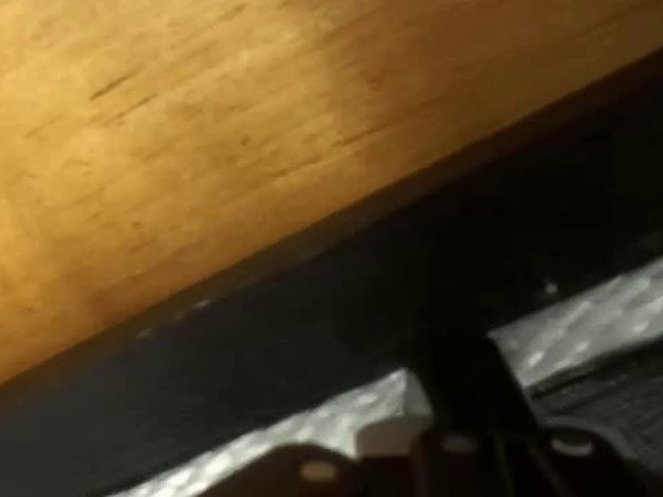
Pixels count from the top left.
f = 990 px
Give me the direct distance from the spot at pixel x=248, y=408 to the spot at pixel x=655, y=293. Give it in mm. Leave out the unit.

71

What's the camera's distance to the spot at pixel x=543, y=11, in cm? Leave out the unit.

20.1

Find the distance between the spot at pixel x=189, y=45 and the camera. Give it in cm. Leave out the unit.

20.8

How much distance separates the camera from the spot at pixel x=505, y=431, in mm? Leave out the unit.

136

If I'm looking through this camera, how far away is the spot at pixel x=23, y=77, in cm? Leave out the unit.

21.4

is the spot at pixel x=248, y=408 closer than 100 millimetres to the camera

no

